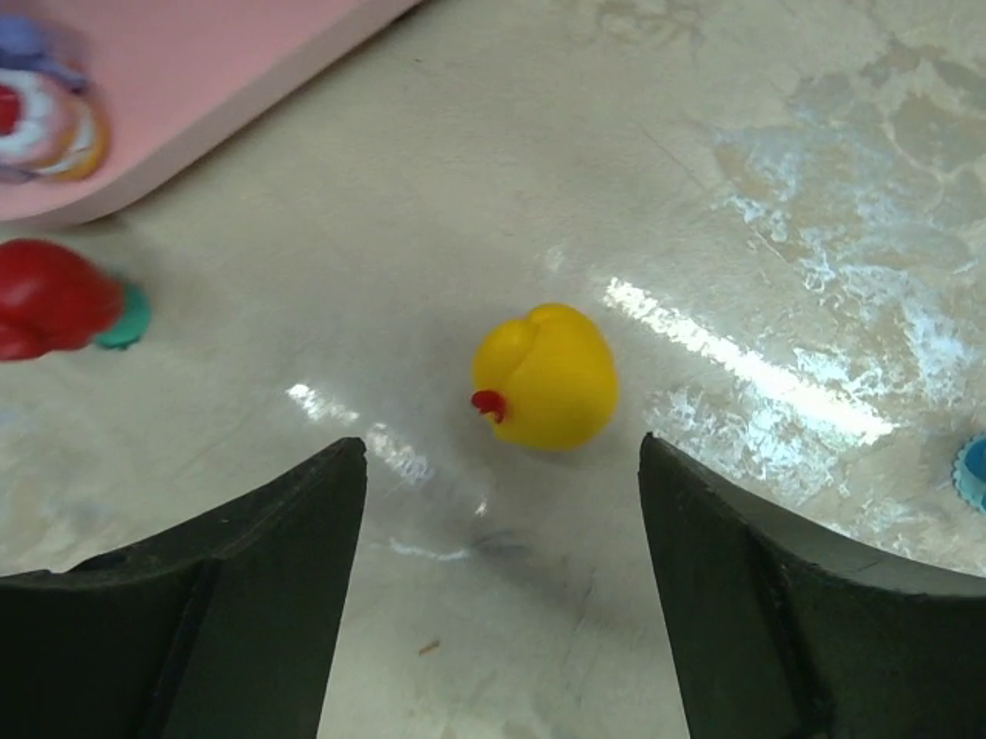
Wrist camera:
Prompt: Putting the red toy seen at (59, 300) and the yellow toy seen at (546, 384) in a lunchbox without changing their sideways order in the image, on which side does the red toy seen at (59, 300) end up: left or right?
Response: Left.

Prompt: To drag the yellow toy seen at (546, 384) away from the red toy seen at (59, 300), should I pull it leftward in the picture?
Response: No.

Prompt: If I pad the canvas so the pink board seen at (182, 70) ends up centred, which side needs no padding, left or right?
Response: Right.

